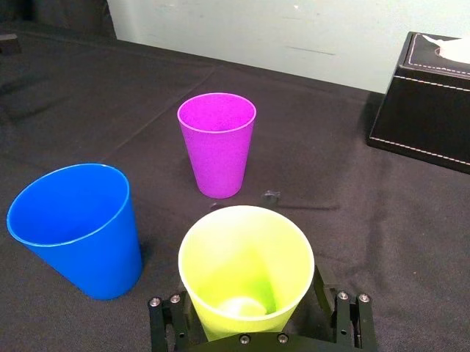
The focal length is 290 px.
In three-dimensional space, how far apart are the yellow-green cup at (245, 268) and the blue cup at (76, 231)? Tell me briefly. About 12.5 cm.
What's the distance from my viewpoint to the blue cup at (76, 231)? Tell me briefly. Its depth is about 20.7 cm.
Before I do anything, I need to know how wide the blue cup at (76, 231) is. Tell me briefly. Close to 8.5 cm.
